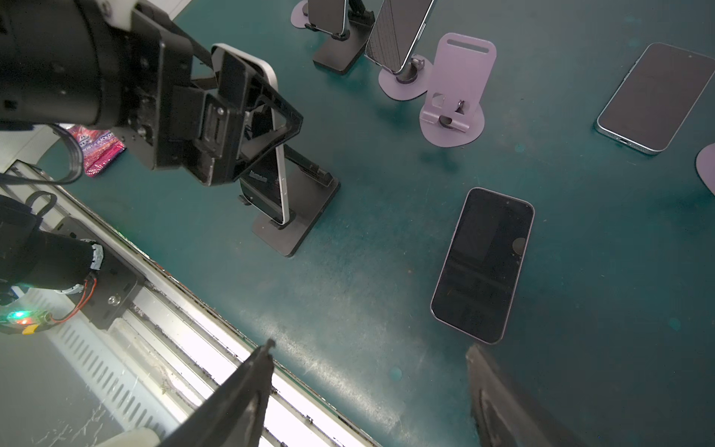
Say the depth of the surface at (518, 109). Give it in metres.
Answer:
About 0.316m.
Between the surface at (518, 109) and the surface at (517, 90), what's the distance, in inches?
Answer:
About 1.2in.
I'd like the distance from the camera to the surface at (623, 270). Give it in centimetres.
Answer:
About 23.5cm.
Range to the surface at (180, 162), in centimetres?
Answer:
About 14.9cm.
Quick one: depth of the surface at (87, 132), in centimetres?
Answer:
About 44.2cm.
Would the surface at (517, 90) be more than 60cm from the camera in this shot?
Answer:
No.
